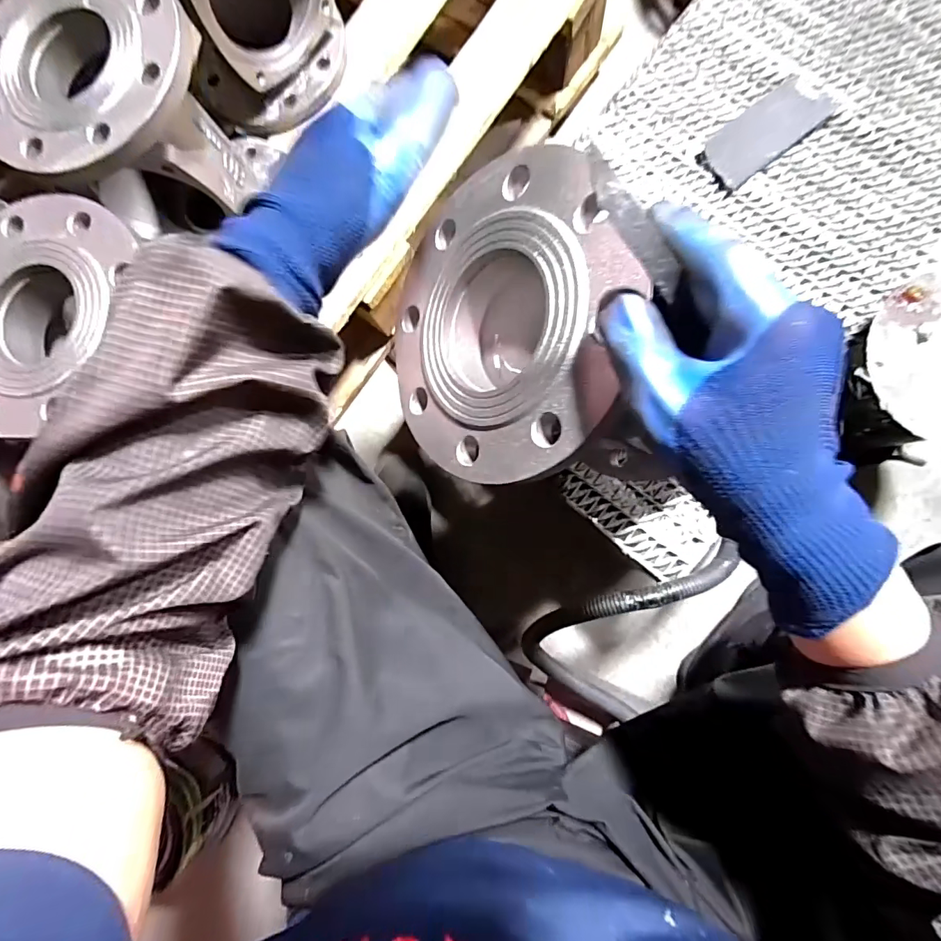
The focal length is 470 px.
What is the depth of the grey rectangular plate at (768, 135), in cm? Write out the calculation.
Opposite edges: (714, 176), (826, 93)
Physical size ≈ 15.2 cm
Size in pixels = √((826 - 714)² + (176 - 93)²) = 139 px
Distance = focal length · physical size / size in pixels = 470 · 15.2 / 139 = 51.4 cm
